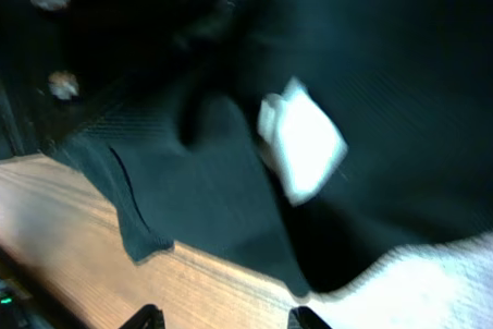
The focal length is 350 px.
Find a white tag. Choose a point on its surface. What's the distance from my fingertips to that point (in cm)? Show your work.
Where the fingertips would meet: at (223, 324), depth ~ 9.5 cm
White tag: at (308, 147), depth ~ 13.6 cm
Forward = object depth - fingertip depth = 13.6 - 9.5 = 4.1 cm
Right of the fingertips ~ 3.3 cm
Down from the fingertips ~ -5.3 cm
Total distance = sqrt(forward**2 + right**2 + down**2) = sqrt(4.1**2 + 3.3**2 + (-5.3)**2) = 7.5 cm
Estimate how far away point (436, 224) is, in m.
0.118
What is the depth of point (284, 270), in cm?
15.9
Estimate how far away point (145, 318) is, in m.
0.083
